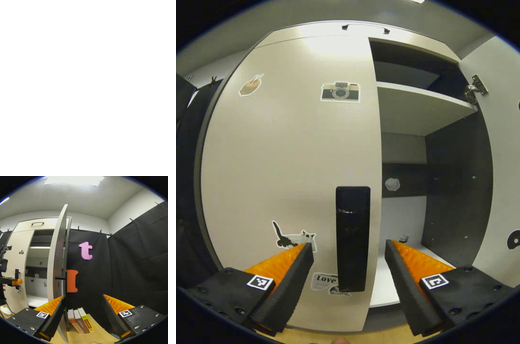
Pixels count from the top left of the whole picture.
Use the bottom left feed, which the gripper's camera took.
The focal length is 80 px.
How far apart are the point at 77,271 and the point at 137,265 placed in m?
0.790

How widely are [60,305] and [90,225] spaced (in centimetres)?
215.9

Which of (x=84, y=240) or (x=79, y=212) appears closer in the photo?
(x=84, y=240)

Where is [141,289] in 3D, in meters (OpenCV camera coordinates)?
(0.631, 0.363, 0.579)

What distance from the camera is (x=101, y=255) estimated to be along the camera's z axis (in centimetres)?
115.5

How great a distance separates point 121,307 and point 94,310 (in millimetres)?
1127

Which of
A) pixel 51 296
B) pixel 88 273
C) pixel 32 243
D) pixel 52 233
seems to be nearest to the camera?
pixel 51 296

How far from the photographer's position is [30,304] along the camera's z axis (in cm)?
35.3

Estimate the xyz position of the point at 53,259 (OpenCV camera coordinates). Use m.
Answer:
(-0.081, -0.003, 0.190)

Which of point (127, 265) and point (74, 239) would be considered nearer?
point (127, 265)

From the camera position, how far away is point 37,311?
2.59 inches

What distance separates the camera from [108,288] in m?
1.032

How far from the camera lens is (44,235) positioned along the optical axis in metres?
0.587

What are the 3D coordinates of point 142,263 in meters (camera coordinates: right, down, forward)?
(0.646, 0.037, 0.638)

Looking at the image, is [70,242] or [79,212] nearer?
[70,242]

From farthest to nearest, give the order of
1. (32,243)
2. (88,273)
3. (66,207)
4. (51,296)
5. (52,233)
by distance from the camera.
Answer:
(88,273)
(32,243)
(52,233)
(66,207)
(51,296)

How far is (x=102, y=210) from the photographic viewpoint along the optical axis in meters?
1.801

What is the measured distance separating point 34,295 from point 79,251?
904mm

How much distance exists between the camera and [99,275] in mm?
1061

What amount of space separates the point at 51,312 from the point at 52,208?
2.501m

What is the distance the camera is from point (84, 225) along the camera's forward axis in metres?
1.820

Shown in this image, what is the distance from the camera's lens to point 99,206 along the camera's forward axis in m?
1.619

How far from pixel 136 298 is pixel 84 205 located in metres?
2.566
